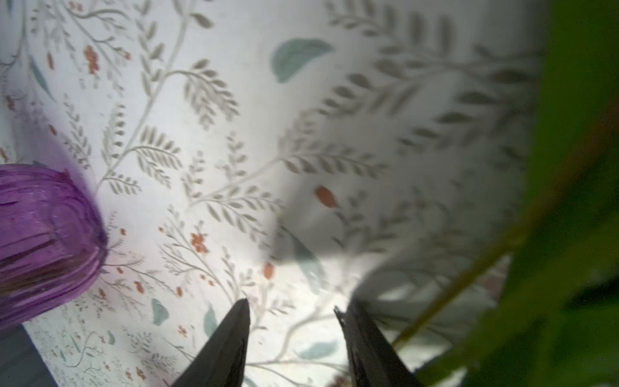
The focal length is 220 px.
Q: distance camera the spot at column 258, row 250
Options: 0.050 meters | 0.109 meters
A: 0.109 meters
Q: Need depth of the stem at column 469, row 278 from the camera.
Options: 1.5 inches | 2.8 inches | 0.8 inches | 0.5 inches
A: 2.8 inches
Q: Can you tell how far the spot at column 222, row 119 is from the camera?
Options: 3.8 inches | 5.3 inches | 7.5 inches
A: 3.8 inches
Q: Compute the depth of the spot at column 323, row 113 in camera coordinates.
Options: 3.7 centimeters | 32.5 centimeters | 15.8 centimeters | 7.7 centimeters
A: 7.7 centimeters
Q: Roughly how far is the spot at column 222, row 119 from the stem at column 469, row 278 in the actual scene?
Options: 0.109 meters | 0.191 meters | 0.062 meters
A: 0.109 meters
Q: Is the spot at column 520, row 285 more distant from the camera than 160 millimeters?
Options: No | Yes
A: No
